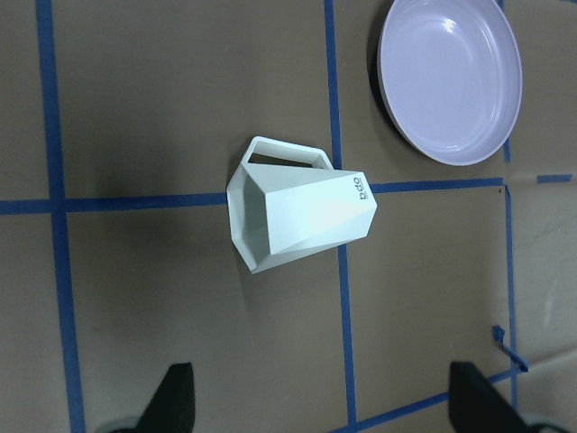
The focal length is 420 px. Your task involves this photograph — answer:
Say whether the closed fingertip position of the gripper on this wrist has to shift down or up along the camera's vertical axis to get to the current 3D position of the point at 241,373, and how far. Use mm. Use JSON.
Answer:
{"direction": "down", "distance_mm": 80}

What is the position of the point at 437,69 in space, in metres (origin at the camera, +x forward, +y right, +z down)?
(0.447, 0.156, -0.157)

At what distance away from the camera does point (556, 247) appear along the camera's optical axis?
0.549 metres

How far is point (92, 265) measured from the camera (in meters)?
0.313

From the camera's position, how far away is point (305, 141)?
1.269 feet

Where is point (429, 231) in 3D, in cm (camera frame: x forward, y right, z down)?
(45.4, 14.9, 1.7)

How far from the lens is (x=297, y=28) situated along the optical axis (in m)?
0.380

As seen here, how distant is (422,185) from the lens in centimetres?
44.8

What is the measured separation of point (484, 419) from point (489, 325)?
42.5 cm

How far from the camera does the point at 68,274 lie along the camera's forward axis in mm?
306

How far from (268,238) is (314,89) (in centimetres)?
16.7

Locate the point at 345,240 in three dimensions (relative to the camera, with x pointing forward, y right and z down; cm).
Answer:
(34.5, 4.4, 2.0)

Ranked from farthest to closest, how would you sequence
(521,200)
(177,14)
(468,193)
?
(521,200) → (468,193) → (177,14)

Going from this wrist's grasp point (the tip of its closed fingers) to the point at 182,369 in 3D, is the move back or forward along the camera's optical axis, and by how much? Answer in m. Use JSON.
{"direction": "back", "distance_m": 0.023}

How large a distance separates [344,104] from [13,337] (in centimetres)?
33.3

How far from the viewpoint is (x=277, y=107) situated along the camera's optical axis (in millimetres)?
374

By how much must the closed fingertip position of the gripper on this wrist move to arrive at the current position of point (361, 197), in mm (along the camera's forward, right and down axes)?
(181, 45, -74)

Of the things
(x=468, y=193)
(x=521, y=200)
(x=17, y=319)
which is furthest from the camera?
(x=521, y=200)

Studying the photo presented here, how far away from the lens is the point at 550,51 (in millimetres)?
533

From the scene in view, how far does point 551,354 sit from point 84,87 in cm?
61.9

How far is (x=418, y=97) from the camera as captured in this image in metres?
0.436

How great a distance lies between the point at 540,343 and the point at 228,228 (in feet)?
1.466

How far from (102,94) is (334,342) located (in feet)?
0.973

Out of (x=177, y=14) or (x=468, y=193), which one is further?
(x=468, y=193)

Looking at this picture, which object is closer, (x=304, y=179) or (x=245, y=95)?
(x=304, y=179)

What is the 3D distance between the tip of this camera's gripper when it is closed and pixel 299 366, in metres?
0.244

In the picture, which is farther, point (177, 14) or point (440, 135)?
point (440, 135)
